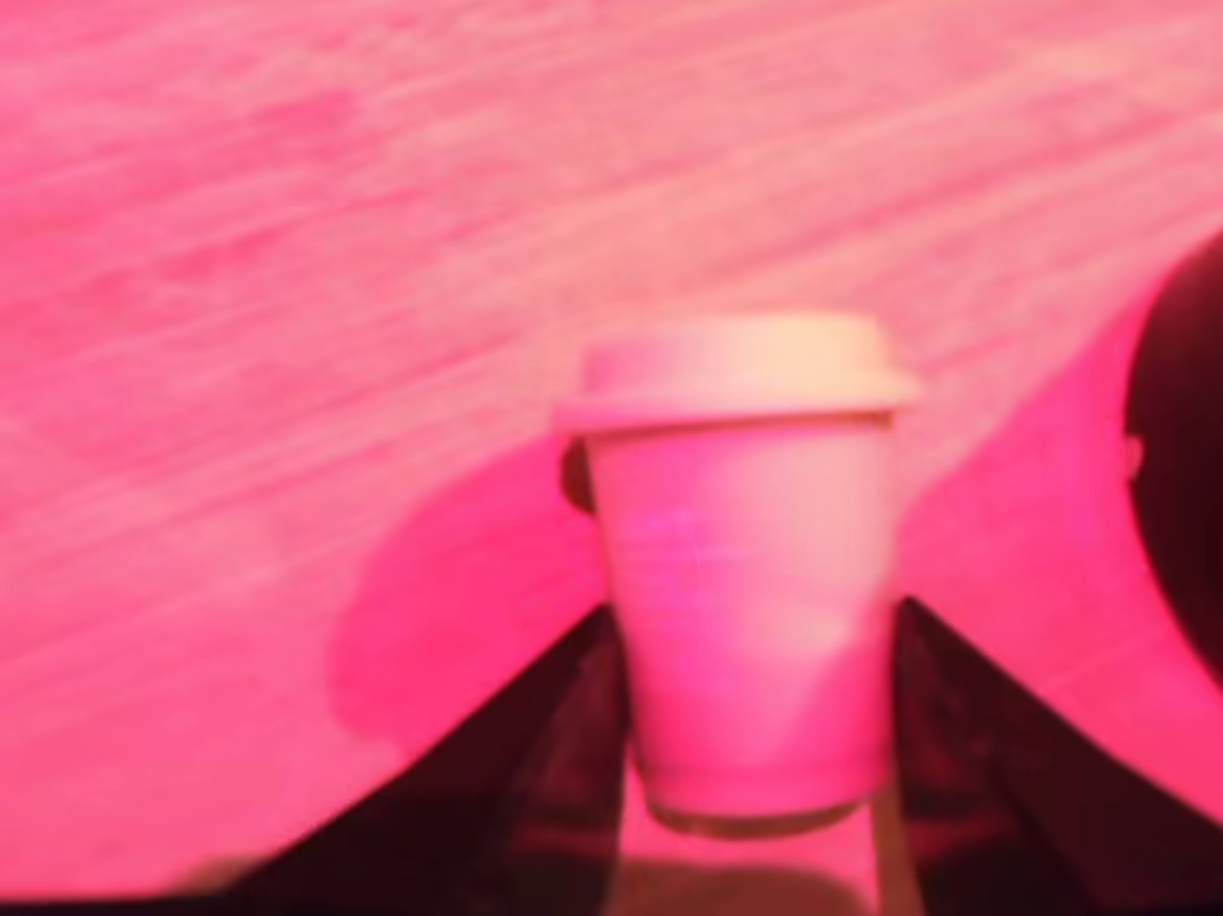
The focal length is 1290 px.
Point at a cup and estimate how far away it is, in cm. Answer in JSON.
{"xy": [739, 437], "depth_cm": 11.1}
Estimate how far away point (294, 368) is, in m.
0.14
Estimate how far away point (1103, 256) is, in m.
0.17
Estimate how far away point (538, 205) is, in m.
0.15
